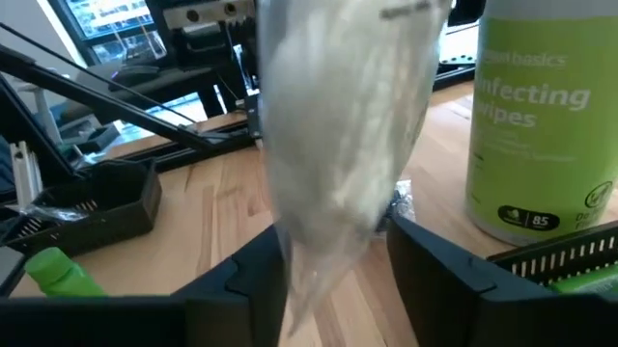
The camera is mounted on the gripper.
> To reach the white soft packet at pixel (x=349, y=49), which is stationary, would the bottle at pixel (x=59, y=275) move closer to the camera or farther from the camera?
Closer
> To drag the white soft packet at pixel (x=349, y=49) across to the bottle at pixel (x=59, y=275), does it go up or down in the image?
Down
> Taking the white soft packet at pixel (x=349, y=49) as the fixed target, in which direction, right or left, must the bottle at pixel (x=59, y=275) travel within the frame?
Right
